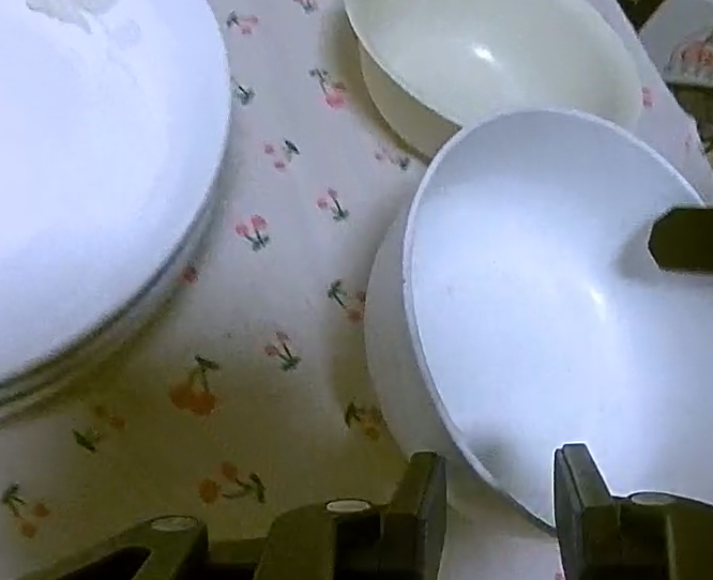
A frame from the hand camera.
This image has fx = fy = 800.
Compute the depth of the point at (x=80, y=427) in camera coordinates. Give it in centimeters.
19.4

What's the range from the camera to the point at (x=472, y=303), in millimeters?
204

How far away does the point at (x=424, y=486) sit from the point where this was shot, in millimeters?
122

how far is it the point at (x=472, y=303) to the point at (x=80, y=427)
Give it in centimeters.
10.7

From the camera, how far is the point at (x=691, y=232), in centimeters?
18.5

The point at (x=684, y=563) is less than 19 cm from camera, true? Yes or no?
yes

